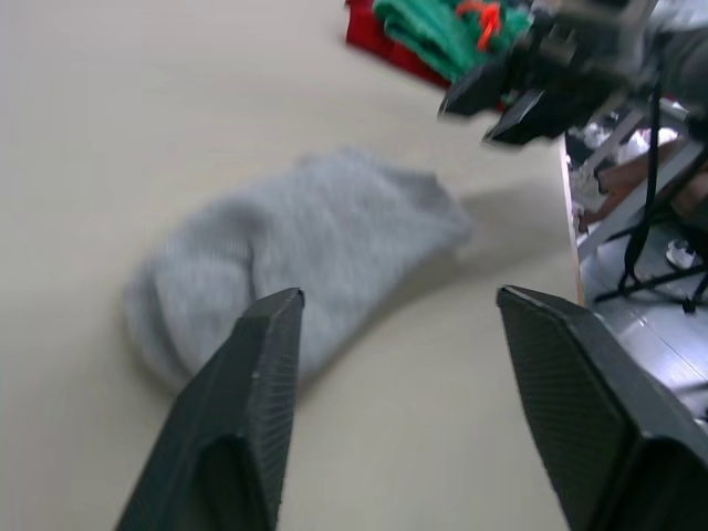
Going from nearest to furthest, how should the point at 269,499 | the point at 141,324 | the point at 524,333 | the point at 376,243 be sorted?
the point at 269,499, the point at 524,333, the point at 141,324, the point at 376,243

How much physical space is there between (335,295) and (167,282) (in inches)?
2.48

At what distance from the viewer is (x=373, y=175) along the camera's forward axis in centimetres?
22.8

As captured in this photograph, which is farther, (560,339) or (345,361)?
(345,361)

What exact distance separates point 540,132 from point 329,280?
5.62 inches

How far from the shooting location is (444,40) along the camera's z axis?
443 millimetres

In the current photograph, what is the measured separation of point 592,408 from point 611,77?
23.4 centimetres

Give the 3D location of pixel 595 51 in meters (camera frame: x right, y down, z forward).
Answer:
(0.130, -0.113, 0.229)

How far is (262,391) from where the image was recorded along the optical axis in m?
0.064

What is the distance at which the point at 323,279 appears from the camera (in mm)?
176

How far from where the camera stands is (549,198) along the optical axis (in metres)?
0.357

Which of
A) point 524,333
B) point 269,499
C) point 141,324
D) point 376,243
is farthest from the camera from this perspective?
point 376,243

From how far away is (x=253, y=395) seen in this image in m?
0.061

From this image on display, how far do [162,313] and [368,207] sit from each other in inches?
4.24

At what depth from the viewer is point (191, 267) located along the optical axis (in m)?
0.145

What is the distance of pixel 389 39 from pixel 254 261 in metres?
0.379

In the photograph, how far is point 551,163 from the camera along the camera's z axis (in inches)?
16.40

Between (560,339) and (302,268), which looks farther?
(302,268)

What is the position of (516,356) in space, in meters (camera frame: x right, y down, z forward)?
(0.034, 0.019, 0.090)

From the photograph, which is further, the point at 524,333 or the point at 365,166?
the point at 365,166

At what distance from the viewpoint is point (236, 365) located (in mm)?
66

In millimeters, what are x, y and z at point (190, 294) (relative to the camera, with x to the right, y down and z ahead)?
(-54, 10, 144)

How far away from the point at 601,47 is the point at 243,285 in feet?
0.742
